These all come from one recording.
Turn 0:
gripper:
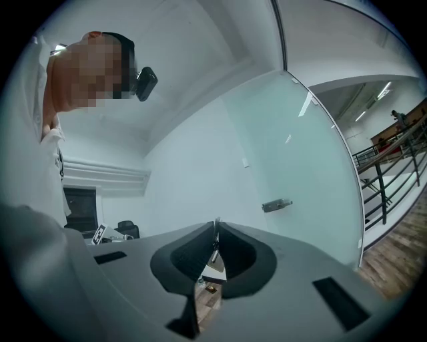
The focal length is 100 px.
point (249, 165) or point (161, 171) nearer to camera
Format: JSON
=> {"result": "point (249, 165)"}
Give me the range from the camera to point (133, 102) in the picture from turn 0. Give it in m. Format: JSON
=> {"result_m": 1.64}
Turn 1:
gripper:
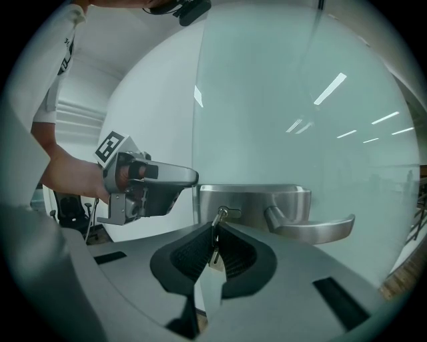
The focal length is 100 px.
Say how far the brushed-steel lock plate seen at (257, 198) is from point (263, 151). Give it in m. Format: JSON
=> {"result_m": 0.08}
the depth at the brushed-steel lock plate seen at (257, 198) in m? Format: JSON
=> {"result_m": 0.14}
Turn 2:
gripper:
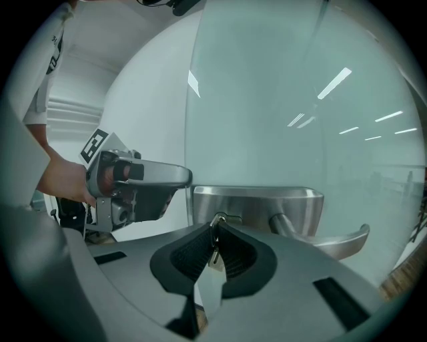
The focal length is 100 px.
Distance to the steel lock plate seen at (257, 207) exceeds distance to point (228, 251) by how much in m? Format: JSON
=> {"result_m": 0.03}
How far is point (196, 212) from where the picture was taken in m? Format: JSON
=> {"result_m": 0.14}
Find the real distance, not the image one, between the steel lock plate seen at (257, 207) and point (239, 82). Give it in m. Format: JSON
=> {"result_m": 0.19}
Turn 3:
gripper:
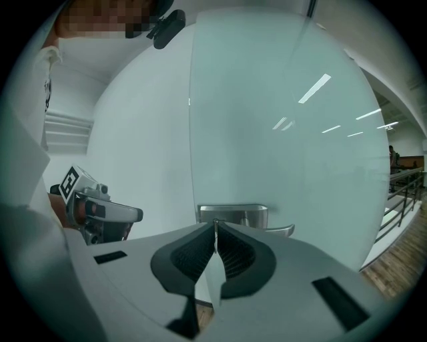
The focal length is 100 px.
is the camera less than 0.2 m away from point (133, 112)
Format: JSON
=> {"result": false}
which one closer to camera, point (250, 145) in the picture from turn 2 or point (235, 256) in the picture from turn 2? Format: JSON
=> {"result": "point (235, 256) in the picture from turn 2"}
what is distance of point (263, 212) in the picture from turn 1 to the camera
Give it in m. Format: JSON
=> {"result_m": 0.13}
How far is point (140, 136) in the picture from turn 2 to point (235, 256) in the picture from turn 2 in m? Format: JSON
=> {"result_m": 0.30}
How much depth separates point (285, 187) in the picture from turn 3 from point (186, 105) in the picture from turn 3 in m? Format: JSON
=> {"result_m": 0.10}
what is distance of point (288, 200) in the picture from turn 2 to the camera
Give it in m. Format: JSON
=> {"result_m": 0.10}
